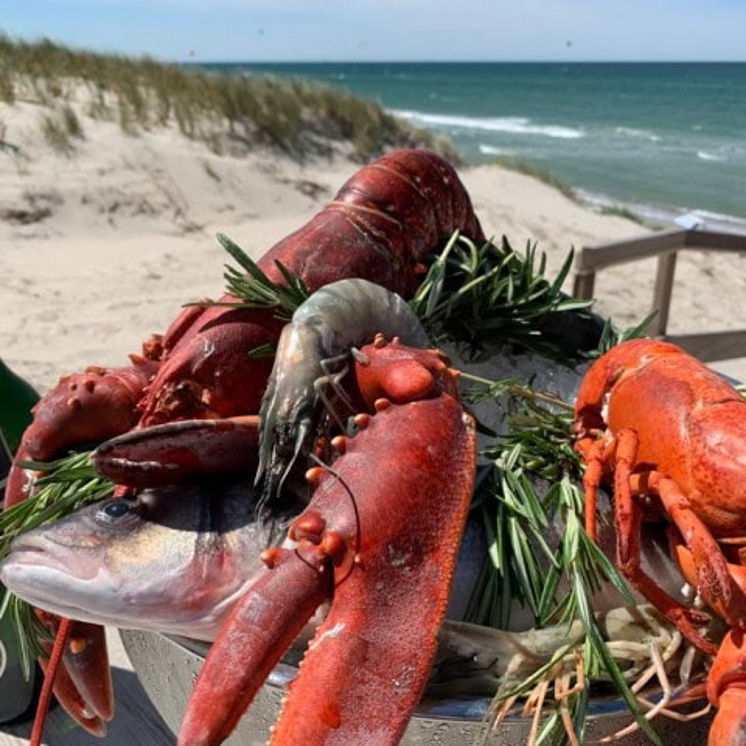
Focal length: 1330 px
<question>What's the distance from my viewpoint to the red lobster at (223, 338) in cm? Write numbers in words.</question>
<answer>sixty-two centimetres</answer>
